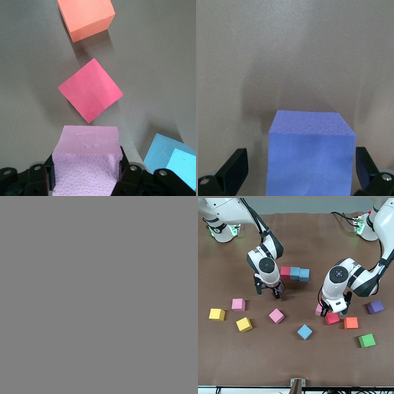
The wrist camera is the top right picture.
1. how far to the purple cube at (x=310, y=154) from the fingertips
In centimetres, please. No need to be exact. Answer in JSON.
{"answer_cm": 5}
